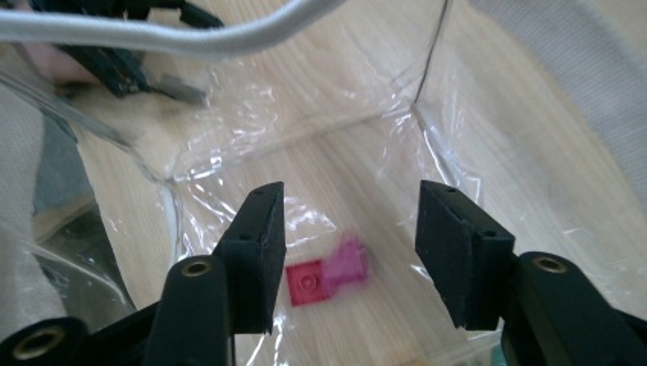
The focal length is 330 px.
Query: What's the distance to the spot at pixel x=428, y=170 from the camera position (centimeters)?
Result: 28.3cm
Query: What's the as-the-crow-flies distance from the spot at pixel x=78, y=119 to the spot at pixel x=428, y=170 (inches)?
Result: 13.2in
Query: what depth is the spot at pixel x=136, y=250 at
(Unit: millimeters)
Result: 283mm
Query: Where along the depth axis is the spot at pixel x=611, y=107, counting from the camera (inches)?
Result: 5.2in
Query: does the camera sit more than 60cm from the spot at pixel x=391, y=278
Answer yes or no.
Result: No
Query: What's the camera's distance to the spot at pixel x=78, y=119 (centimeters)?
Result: 32.3cm
